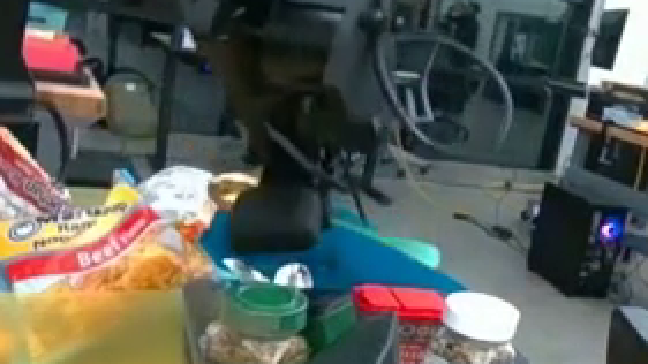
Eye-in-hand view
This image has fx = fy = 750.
what's the real distance the point at [483, 325] to the point at [540, 21]
Use mm.
It comes to 5185 millimeters.
how far is the point at [609, 213] from the point at [10, 21] in real life
Use mm.
Approximately 3174 millimeters.
What is the true 3D distance from the point at [187, 28] to the point at [358, 116] in mm?
Estimated: 123 millimeters.
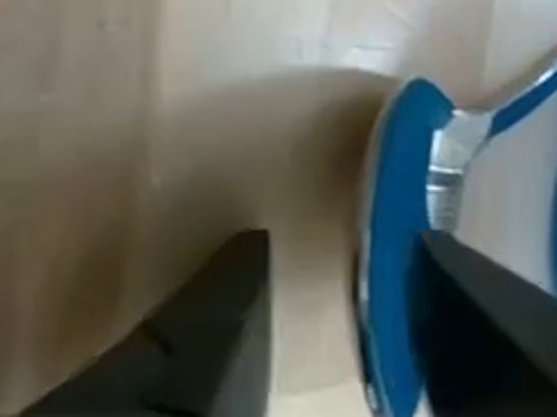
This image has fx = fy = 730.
what's the real distance the point at [57, 147] to the point at [246, 28]
Use mm.
It comes to 35 millimeters.
how far is the point at [163, 366] from the point at [305, 379] in real life
Use mm.
Approximately 72 millimeters.
What is the true 3D distance from the point at [125, 98] to the point at [258, 199] in mm?
Estimated: 30 millimeters.
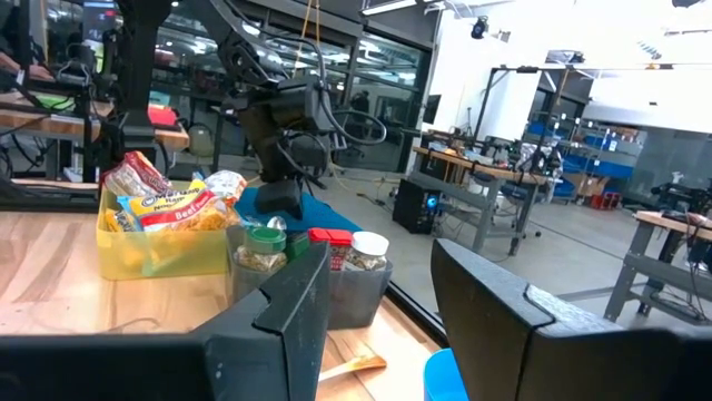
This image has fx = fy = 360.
what's the real distance the point at [585, 184] to the point at [307, 363]
Use mm.
It comes to 6398 millimeters.
how far is the point at [612, 101] from the point at [152, 20] in real life
Use mm.
Approximately 6103 millimeters.
What is the true 3D distance from the point at [295, 121] to the point at [405, 213] in mm?
Estimated: 3345 millimeters.
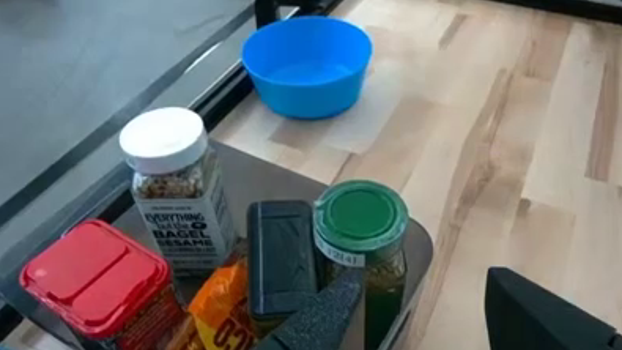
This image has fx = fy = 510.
what's the real distance the point at [7, 224] to the point at [197, 7]
Use mm.
It comes to 1432 millimeters.
how far is the point at [405, 51] from the point at [482, 44] in real life
Use mm.
Approximately 87 millimeters.
What is the true 3D distance from the point at [180, 286] to the point at [263, 295] in mm?
Estimated: 139 millimeters.
